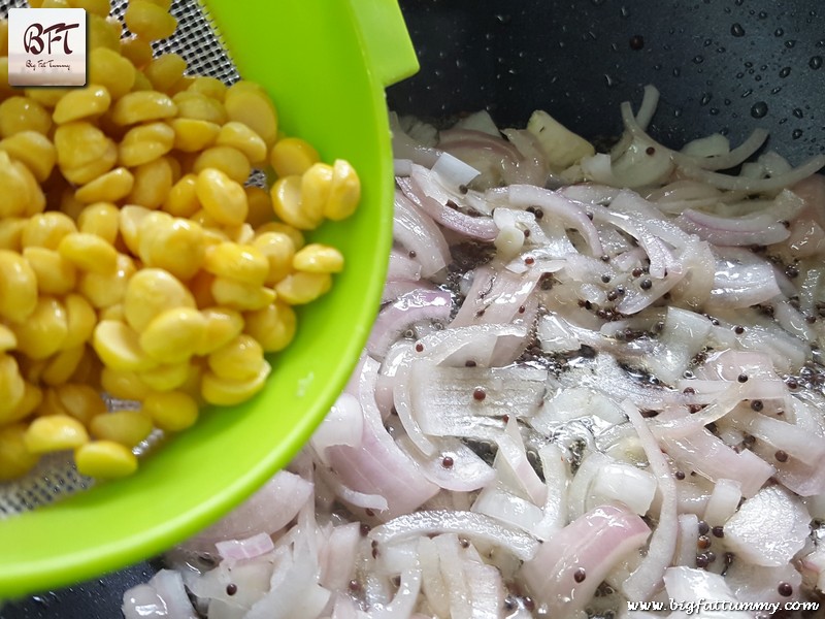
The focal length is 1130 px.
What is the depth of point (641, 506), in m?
0.243
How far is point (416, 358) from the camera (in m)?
0.261
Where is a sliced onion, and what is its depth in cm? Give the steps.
Pixel: (665, 522)
Endpoints: (630, 402), (653, 592)
Span in the image = √((653 - 630)² + (592 - 402)²) = 191 px
True span ≈ 4.1 cm
Depth = focal length · true span / span in the image = 1130 · 4.1 / 191 = 24.3 cm
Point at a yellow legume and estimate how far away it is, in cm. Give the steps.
Pixel: (153, 296)
Endpoints: (124, 308), (183, 285)
Span in the image = √((183 - 124)² + (308 - 285)²) = 63 px
True span ≈ 1.0 cm
Depth = focal length · true span / span in the image = 1130 · 1.0 / 63 = 17.9 cm
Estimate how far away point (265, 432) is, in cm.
19.4
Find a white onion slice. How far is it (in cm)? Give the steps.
Pixel: (457, 527)
Endpoints: (372, 529), (537, 542)
Span in the image = √((537 - 372)² + (542 - 529)²) = 166 px
True span ≈ 3.6 cm
Depth = focal length · true span / span in the image = 1130 · 3.6 / 166 = 24.5 cm
